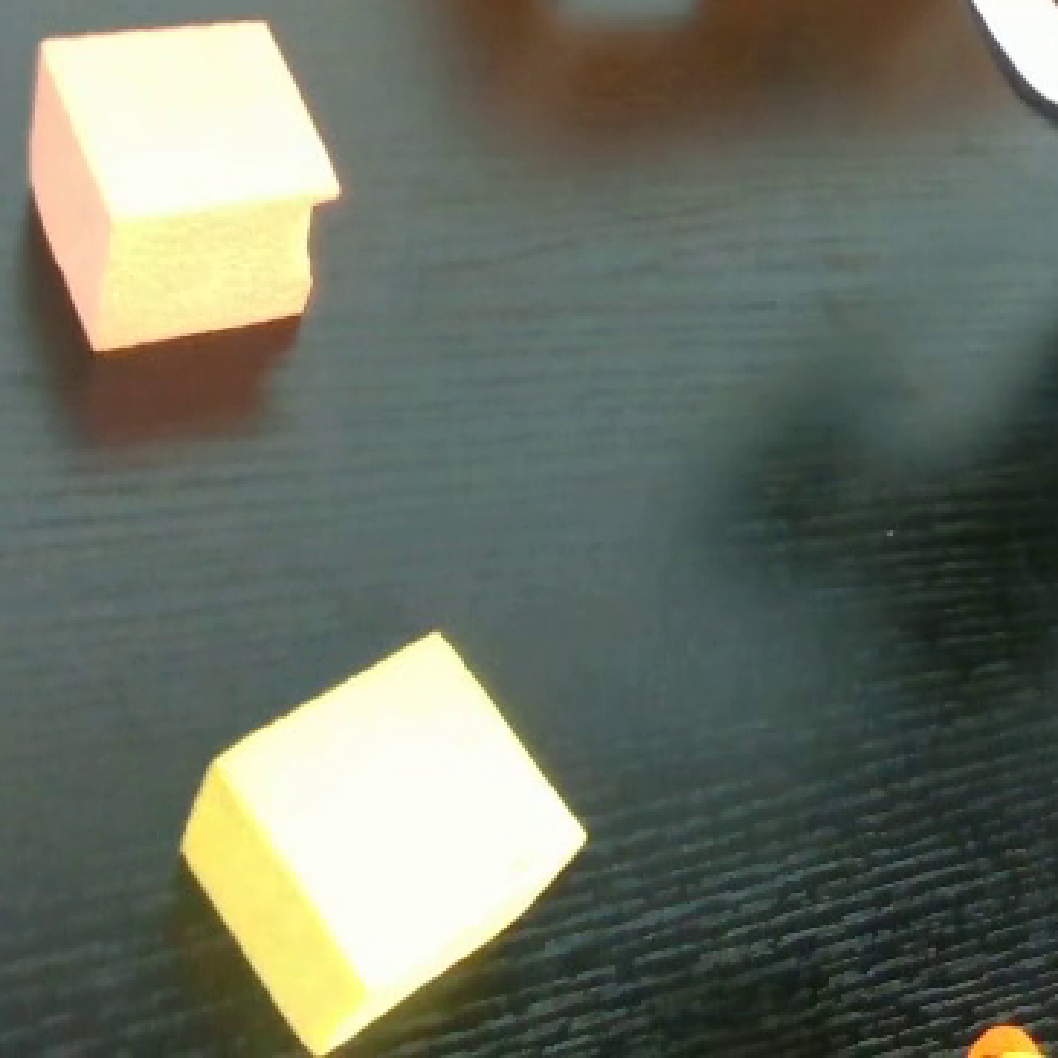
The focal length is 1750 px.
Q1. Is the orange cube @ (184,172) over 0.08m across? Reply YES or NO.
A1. NO

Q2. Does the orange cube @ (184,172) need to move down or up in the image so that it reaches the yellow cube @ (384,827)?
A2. down

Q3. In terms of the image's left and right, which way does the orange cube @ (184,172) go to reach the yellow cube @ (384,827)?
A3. right

